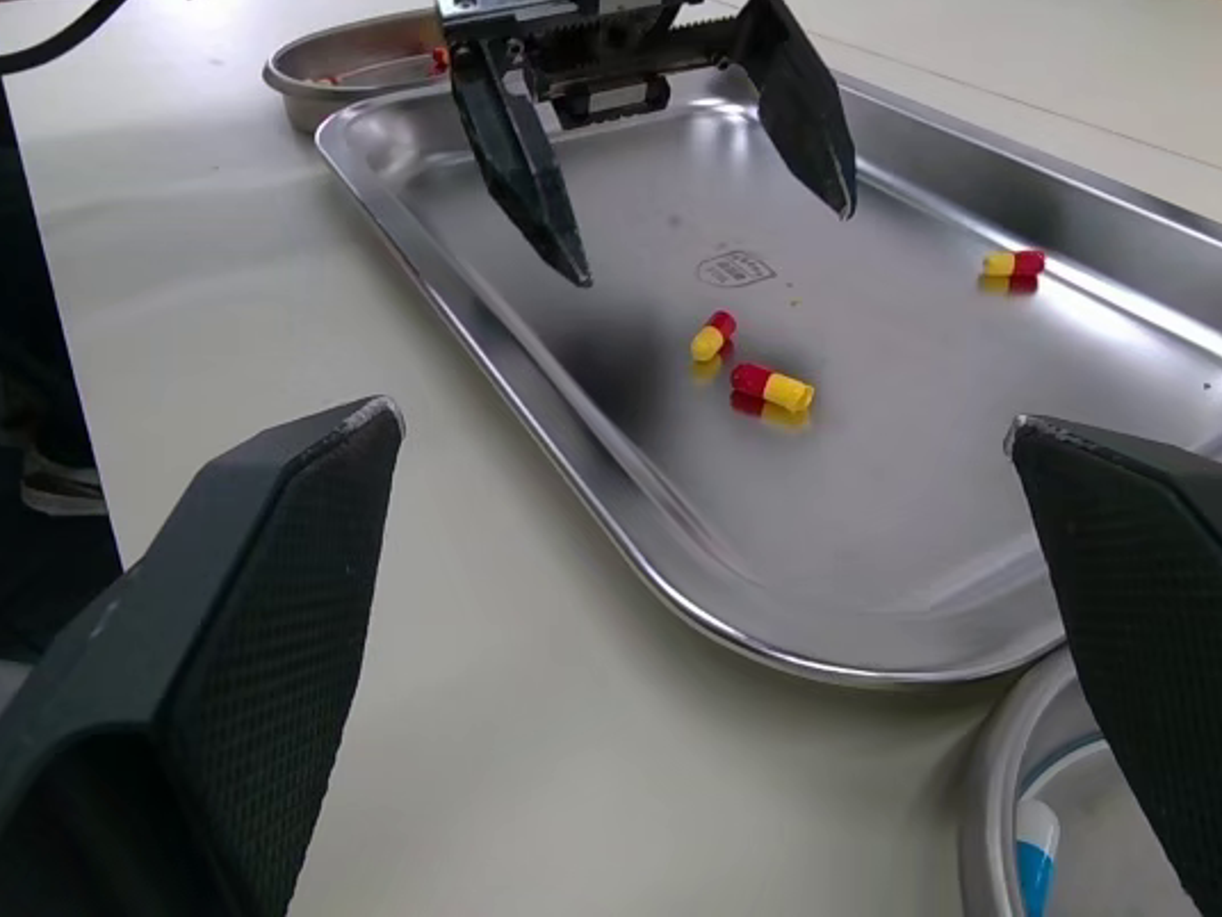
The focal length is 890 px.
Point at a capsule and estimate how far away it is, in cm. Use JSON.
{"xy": [753, 379], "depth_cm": 23.7}
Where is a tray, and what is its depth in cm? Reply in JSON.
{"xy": [853, 546], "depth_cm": 19.5}
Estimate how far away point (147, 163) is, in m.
0.374
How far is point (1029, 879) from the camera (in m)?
0.123
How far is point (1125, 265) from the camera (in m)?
0.272
